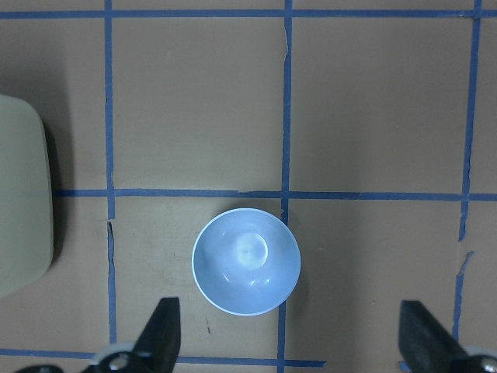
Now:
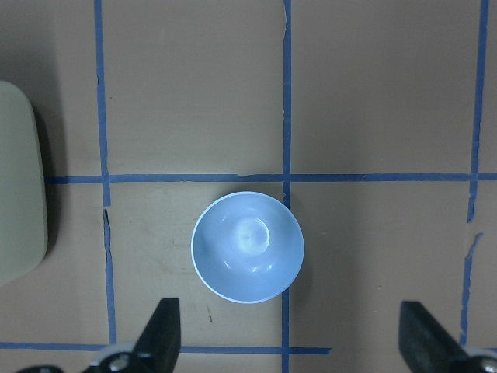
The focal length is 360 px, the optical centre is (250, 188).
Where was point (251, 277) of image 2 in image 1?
[249, 290]
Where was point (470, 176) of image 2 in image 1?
[461, 196]
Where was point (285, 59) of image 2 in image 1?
[285, 82]
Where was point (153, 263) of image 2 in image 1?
[154, 275]
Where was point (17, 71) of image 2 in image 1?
[29, 88]
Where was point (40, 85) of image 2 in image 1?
[51, 102]
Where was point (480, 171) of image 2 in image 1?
[471, 191]
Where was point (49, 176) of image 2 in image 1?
[56, 189]
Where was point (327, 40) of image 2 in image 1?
[325, 64]
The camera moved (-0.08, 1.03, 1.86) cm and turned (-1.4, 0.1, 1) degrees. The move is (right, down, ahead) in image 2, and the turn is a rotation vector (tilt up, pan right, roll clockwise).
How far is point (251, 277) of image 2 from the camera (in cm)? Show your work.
Match in image 1: (249, 290)
Lens distortion: small
Corrected for the turn = (249, 290) rotated by (1.4, -0.1, -1) degrees = (250, 281)
Parallax in y = 281 - 277 = 4 px, too small to triangulate
Depth ≈ 48.2 cm
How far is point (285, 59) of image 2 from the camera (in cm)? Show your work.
Match in image 1: (285, 82)
Lens distortion: small
Corrected for the turn = (285, 82) rotated by (1.4, -0.1, -1) degrees = (283, 72)
Parallax in y = 72 - 59 = 13 px
Pixels from centre = 72 - 188 = -116 px
Depth = (focal length × move down - pixels from centre × move ahead) / parallax = (360 × 1.03 - (-116) × 1.86) / 13 = (370.8 - (-215.76)) / 13 = 586.56 / 13 = 45.1 cm
